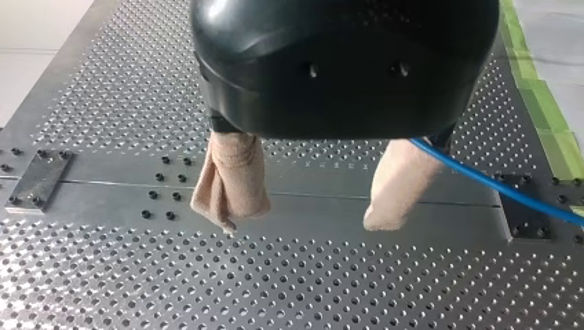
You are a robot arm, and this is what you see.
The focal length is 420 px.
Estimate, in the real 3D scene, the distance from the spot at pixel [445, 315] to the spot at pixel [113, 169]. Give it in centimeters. 45.8cm
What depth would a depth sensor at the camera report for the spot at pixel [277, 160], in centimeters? 59.1cm
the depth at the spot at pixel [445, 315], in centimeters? 45.2cm
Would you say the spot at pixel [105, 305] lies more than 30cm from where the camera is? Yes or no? Yes
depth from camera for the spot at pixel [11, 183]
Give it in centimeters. 55.9cm
